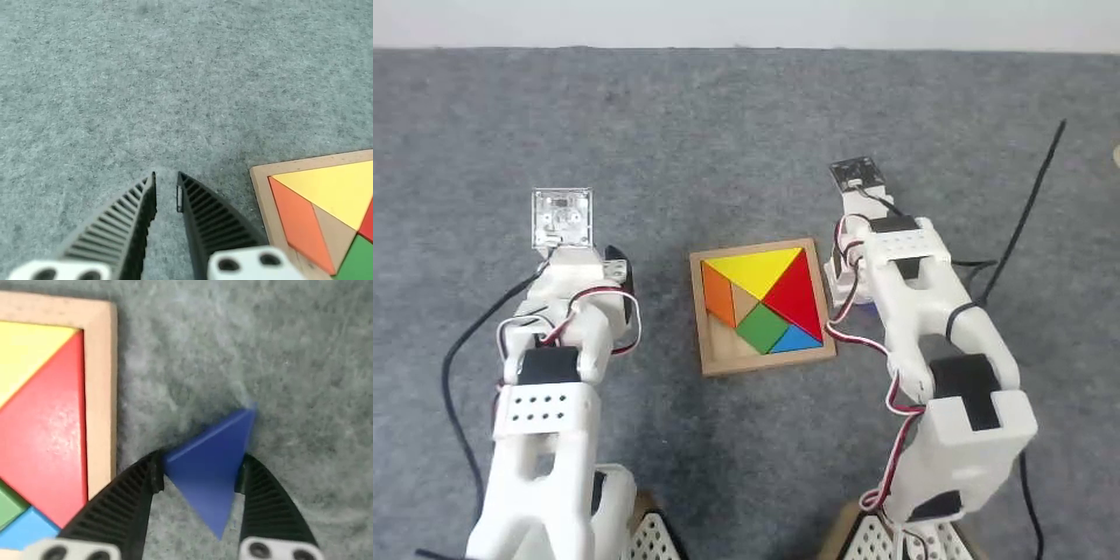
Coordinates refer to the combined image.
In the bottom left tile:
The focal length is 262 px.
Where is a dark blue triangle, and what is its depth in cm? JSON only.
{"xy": [210, 466], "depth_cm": 11.0}
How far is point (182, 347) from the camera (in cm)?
10.4
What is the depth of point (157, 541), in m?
0.13
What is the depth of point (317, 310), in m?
0.10
